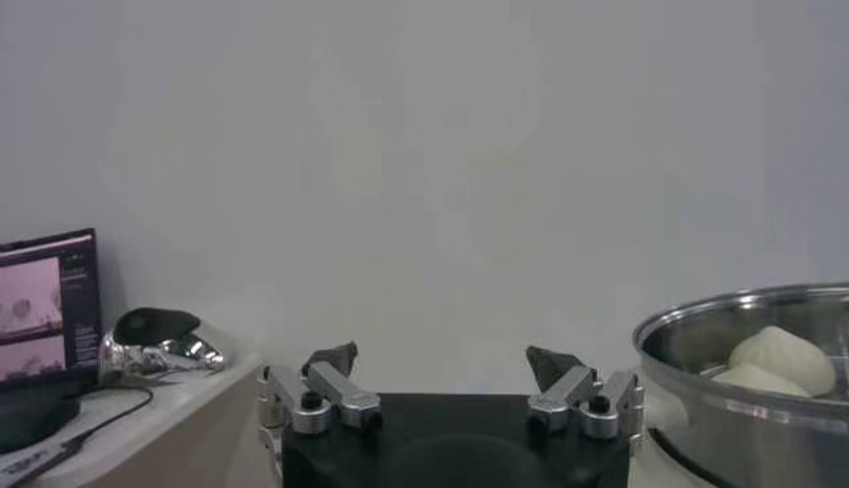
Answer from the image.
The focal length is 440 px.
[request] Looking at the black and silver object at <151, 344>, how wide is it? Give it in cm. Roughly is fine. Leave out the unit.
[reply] 10
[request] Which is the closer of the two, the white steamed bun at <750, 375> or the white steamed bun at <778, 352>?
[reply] white steamed bun at <750, 375>
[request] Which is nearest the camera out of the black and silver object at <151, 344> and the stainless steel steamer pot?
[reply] stainless steel steamer pot
